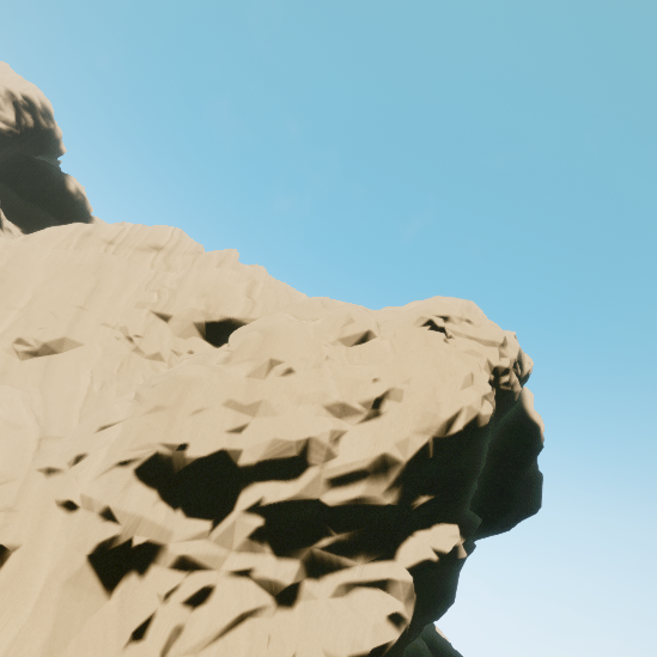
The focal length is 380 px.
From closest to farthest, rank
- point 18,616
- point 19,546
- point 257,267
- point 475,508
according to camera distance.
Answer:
point 18,616, point 19,546, point 475,508, point 257,267

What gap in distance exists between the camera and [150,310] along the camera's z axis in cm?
2029

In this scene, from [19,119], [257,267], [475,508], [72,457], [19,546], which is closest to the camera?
[19,546]

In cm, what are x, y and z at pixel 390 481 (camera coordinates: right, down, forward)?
(190, 468, 1180)

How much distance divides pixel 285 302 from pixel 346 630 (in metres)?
15.4

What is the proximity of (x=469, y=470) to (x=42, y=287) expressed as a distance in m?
21.1

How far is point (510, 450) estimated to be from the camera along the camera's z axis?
20.3 m

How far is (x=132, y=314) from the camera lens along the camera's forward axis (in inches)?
787

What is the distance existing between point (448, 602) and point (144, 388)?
12.3 m

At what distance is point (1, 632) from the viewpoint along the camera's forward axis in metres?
8.19

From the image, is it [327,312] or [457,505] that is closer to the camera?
[457,505]

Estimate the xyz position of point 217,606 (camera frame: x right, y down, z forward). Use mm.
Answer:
(-2961, 7383, 10271)

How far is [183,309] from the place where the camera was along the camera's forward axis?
20459mm

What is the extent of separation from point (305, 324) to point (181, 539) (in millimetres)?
8555

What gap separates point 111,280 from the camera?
2188cm

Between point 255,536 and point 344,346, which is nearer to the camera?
point 255,536

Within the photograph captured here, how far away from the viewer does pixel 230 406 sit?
1217 cm

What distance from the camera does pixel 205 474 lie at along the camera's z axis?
1133cm

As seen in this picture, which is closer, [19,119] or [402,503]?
[402,503]

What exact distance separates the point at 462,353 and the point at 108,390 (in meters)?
14.6

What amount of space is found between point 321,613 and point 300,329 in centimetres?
898

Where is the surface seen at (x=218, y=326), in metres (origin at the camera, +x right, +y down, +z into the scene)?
(-5.78, -0.13, 20.07)

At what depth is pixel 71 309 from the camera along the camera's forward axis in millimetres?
18983
